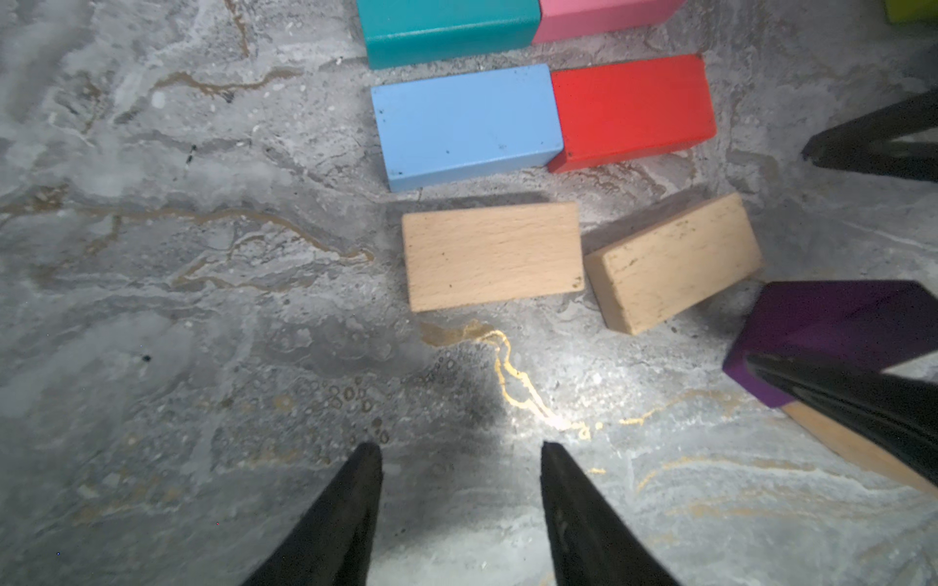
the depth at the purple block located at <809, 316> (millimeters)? 117 millimeters.
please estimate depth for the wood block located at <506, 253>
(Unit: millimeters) 107 millimeters.
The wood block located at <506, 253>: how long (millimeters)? 58 millimeters.
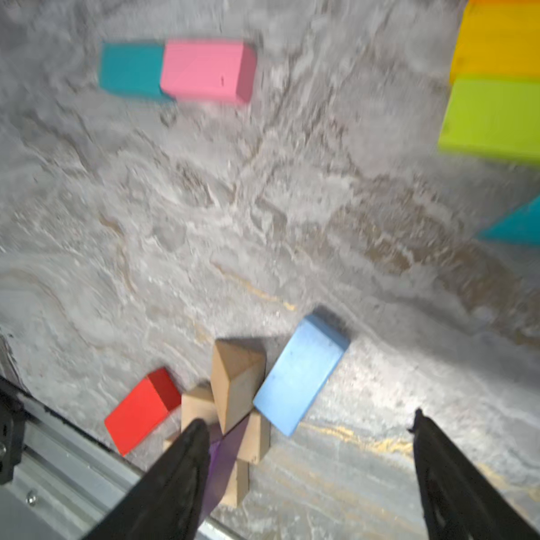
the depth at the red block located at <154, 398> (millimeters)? 208 millimeters.
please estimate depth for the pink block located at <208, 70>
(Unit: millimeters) 188 millimeters.
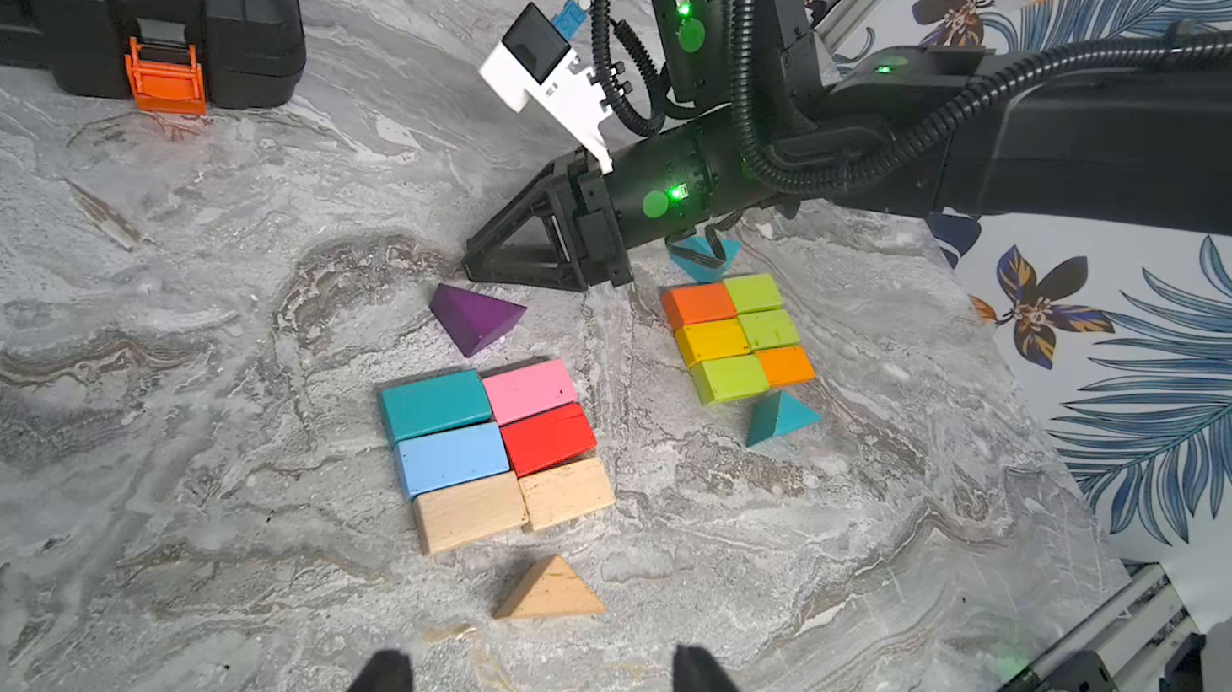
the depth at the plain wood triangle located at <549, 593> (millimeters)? 310 millimeters.
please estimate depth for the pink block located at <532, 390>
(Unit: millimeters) 356 millimeters.
